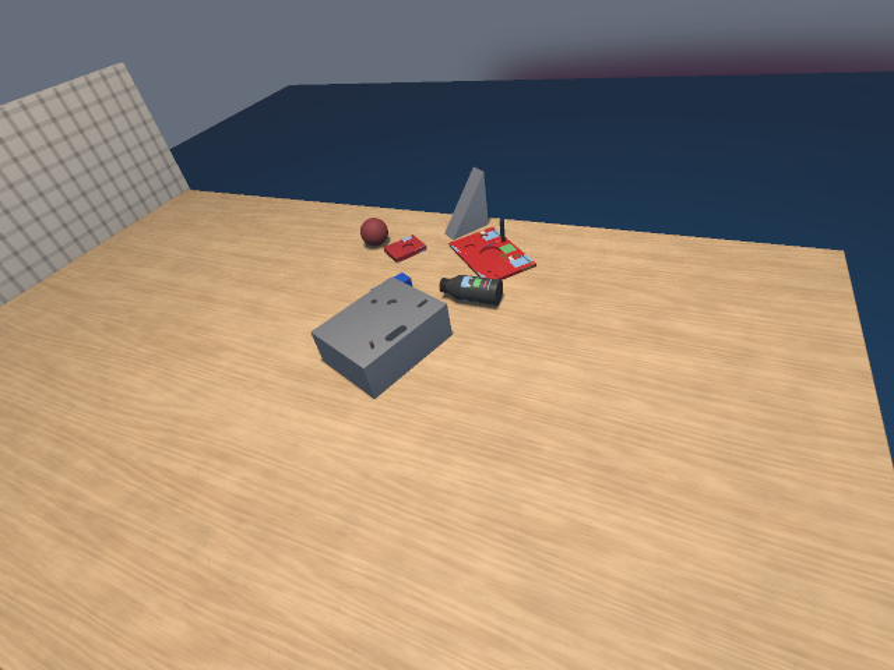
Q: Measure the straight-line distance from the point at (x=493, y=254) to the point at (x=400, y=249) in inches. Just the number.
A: 9
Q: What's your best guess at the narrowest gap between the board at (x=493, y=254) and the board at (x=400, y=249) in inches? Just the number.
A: 2
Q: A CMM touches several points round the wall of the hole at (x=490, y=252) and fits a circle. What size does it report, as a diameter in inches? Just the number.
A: 2
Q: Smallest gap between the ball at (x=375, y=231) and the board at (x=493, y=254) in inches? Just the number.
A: 6
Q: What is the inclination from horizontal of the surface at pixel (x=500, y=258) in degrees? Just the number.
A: 6
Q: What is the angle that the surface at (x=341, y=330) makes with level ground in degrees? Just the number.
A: 0
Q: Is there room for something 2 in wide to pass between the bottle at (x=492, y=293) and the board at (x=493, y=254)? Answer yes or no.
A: no
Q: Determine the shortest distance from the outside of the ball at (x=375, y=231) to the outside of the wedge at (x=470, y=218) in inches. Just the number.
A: 5
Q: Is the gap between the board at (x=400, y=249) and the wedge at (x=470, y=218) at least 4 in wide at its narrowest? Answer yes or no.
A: no
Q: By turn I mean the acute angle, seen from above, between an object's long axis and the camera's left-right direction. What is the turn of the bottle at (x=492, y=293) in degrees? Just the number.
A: 22
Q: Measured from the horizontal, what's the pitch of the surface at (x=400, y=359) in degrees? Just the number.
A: 90
